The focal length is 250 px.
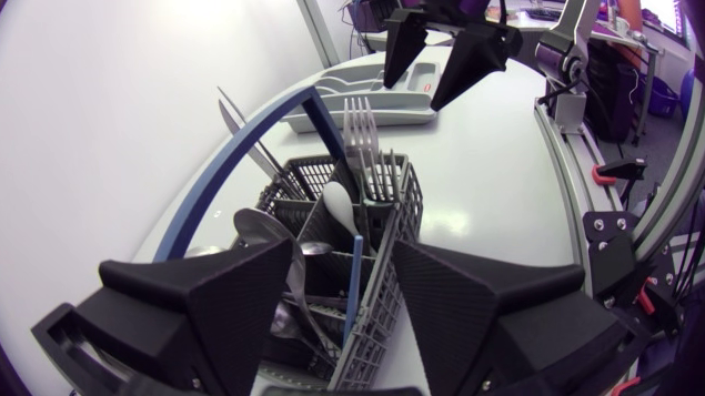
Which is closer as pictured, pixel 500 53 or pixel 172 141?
pixel 500 53

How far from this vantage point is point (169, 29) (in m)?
0.495

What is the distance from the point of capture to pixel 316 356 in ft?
0.775

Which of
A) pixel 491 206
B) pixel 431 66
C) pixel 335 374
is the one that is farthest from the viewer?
pixel 431 66

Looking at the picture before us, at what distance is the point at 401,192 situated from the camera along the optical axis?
0.212m

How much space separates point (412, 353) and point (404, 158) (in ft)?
0.651

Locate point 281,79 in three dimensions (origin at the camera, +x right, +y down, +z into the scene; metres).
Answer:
(-0.318, -0.531, 1.008)

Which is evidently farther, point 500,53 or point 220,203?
point 220,203

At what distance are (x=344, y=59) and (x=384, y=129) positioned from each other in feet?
3.940

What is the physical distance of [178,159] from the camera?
0.628 m

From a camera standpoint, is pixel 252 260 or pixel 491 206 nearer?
pixel 252 260

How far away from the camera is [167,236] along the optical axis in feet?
0.344

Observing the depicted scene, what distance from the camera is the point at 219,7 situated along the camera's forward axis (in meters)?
0.634

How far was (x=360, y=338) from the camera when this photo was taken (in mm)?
144

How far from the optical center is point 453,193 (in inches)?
13.19

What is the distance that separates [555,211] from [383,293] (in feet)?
0.854

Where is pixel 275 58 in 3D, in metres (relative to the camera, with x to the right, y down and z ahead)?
(-0.338, -0.618, 0.956)

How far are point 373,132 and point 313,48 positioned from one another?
50.72 inches

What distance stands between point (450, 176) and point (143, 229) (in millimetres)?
764

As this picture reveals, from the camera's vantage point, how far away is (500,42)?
0.494 ft

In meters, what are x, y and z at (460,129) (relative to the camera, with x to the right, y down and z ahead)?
(0.199, -0.123, 0.420)

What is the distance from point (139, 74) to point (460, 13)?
0.782 meters

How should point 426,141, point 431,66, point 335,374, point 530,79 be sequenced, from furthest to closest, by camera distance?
point 431,66 > point 530,79 > point 426,141 > point 335,374
